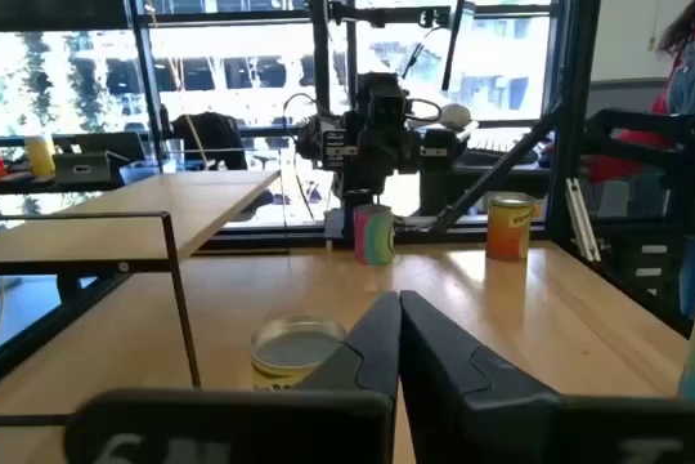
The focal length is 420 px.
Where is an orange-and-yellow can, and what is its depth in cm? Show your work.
Position in the image: (510, 205)
Endpoints: (488, 225), (530, 227)
Size in the image = sqrt((530 - 488)^2 + (227 - 225)^2) = 42 px
Physical size ≈ 6.4 cm
Distance from the camera = focal length * physical size / size in the image = 420 * 6.4 / 42 = 64.0 cm
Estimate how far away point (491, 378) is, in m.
0.062
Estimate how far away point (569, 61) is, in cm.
67.9
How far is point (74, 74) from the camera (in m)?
3.135
